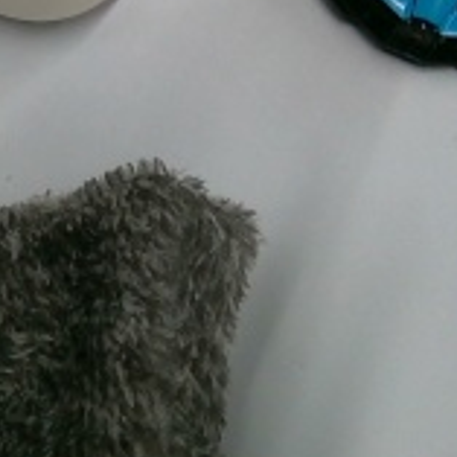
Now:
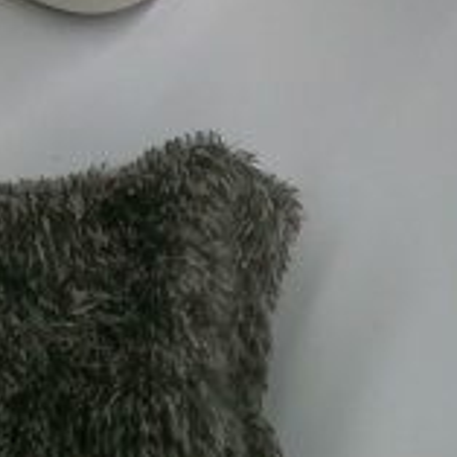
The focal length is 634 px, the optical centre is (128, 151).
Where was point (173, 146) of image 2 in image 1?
[113, 177]
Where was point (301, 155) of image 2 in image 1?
[266, 166]
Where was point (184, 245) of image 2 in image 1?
[122, 289]
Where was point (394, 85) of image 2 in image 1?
[364, 86]
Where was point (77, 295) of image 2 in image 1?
[16, 338]
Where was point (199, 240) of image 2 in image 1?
[138, 282]
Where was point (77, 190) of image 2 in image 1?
[14, 226]
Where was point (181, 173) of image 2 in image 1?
[121, 207]
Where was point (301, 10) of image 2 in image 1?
[267, 8]
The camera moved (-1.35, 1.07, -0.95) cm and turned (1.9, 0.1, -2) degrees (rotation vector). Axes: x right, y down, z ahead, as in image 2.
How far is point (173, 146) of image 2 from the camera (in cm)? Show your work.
Same point in image 1: (113, 177)
Lens distortion: small
With the camera's turn undone = (113, 177) rotated by (-1.9, -0.1, 2) degrees = (111, 198)
Shift in x = 111 - 173 = -62 px
Pixels from centre = 111 - 128 = -17 px
Depth = (focal length * move right - pixels from centre * move ahead) / shift = (634 * (-1.35) - (-17) * (-0.95)) / (-62) = (-855.9 - 16.15) / (-62) = -872.05 / (-62) = 14.1 cm
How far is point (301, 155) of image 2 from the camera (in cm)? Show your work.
Same point in image 1: (266, 166)
Lens distortion: small
With the camera's turn undone = (266, 166) rotated by (-1.9, -0.1, 2) degrees = (264, 192)
Shift in x = 264 - 301 = -37 px
Pixels from centre = 264 - 128 = 136 px
Depth = (focal length * move right - pixels from centre * move ahead) / shift = (634 * (-1.35) - 136 * (-0.95)) / (-37) = (-855.9 - (-129.2)) / (-37) = -726.7 / (-37) = 19.6 cm
